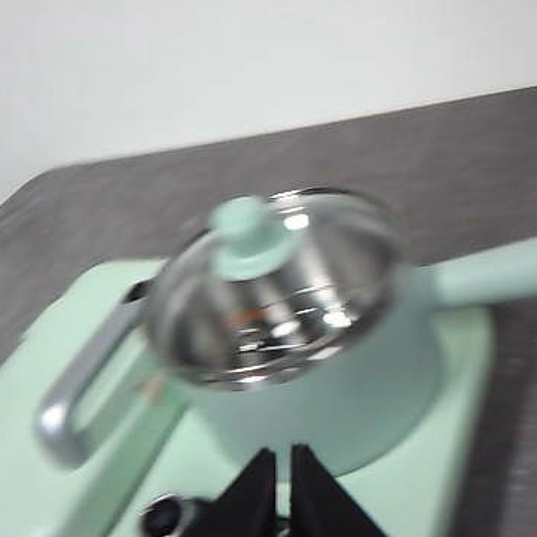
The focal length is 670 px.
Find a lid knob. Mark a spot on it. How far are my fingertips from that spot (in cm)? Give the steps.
Where the fingertips would meet: pixel (285, 469), depth ~ 12.3 cm
Lid knob: pixel (256, 243), depth ~ 33.9 cm
Forward = object depth - fingertip depth = 33.9 - 12.3 = 21.6 cm
Right of the fingertips ~ -1.3 cm
Down from the fingertips ~ -6.3 cm
Straight-line distance = sqrt(forward**2 + right**2 + down**2) = sqrt(21.6**2 + (-1.3)**2 + (-6.3)**2) = 22.5 cm
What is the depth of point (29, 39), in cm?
93.7
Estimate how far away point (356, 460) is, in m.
0.36
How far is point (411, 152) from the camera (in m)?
0.70
